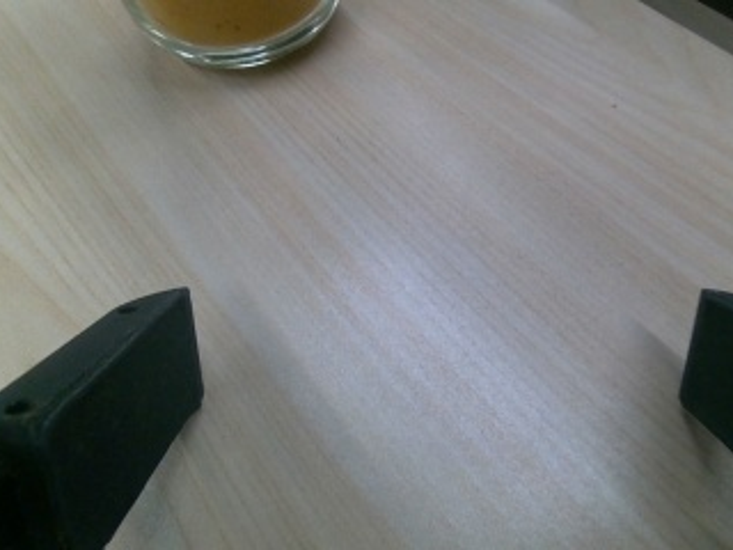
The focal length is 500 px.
1. Depth estimate for point (727, 79), please. (in cm)
~17.0 cm
2. What's the distance from my viewpoint to point (37, 480)? (in cm)
~6.2 cm
3. i need the depth for point (548, 390)
(in cm)
~12.7 cm
4. What depth would a depth sensor at the camera report for point (58, 431)? (in cm)
~6.3 cm
5. Say the depth of point (713, 466). (in cm)
~10.6 cm
6. Checking: how far is point (363, 88) from point (713, 466)? (in cm)
~15.2 cm
7. What's the camera's distance to point (363, 88)? (in cm)
~17.7 cm
8. Estimate depth: point (207, 250). (in cm)
~15.4 cm
